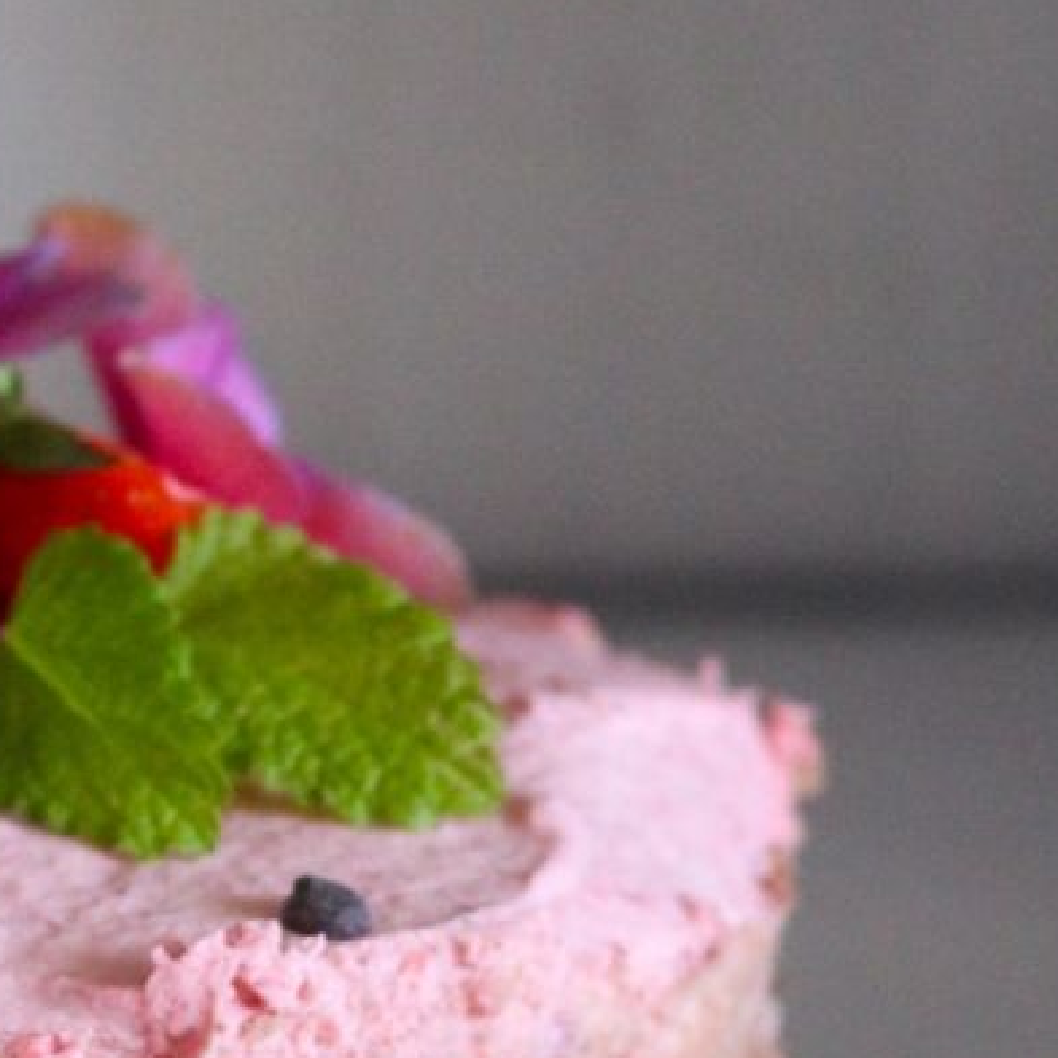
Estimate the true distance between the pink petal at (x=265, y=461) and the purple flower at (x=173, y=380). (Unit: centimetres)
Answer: 1cm
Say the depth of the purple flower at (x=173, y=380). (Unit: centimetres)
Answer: 70cm
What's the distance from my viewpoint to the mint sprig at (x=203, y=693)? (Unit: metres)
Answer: 0.65m
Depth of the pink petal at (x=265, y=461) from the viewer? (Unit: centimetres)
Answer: 70cm
